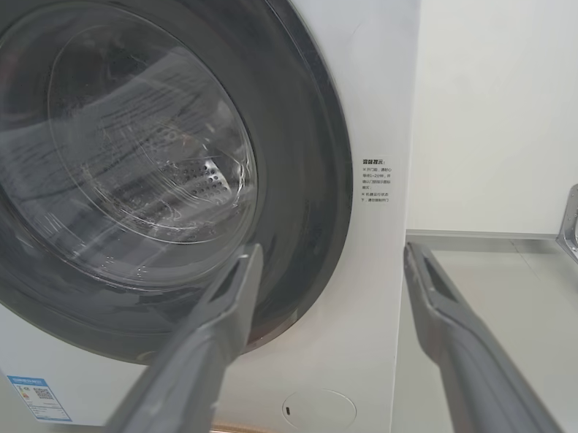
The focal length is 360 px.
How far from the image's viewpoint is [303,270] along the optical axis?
1.274ft

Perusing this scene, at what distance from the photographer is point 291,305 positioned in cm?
40.8

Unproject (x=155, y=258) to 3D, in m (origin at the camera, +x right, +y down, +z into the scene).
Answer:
(-0.166, 0.053, 0.480)

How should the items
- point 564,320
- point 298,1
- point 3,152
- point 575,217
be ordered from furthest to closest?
point 575,217 > point 564,320 > point 3,152 > point 298,1

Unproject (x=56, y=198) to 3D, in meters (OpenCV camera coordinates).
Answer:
(-0.281, -0.020, 0.484)

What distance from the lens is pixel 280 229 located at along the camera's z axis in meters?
0.384

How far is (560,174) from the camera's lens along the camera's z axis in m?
0.885

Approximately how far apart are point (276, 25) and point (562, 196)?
3.231 feet

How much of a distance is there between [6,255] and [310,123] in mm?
400

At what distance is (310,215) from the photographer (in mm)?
366

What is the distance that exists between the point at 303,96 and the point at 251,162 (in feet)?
0.326

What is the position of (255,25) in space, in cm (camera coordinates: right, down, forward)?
(-2.6, -15.2, 30.6)

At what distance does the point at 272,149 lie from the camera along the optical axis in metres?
0.352

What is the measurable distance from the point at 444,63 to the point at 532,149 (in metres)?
0.325

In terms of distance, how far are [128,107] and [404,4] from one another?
12.01 inches

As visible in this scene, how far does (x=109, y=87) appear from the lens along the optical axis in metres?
0.424

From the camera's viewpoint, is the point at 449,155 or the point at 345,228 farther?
the point at 449,155

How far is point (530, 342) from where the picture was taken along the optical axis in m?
0.695

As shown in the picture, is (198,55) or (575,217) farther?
(575,217)

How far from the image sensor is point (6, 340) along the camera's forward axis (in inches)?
21.96

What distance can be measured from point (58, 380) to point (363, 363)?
46.4 cm

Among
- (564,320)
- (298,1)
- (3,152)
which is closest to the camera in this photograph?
(298,1)

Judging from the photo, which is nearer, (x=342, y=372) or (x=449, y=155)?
(x=342, y=372)
